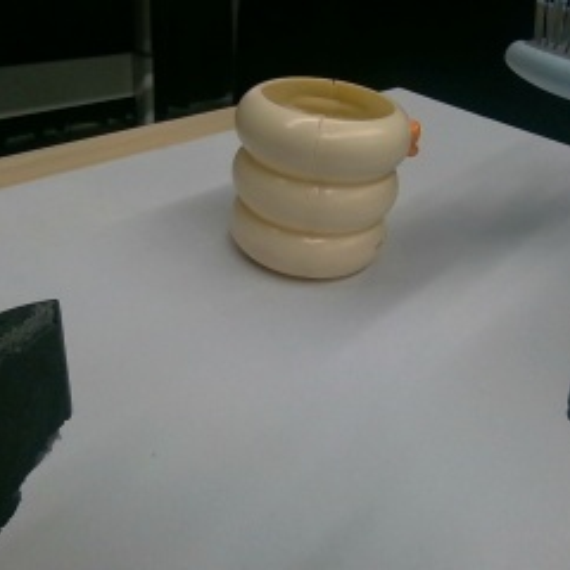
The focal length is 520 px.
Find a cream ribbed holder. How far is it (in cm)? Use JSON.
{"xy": [326, 136], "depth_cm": 26.6}
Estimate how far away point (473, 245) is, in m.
0.387
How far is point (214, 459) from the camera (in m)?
0.210
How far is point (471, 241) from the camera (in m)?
0.393
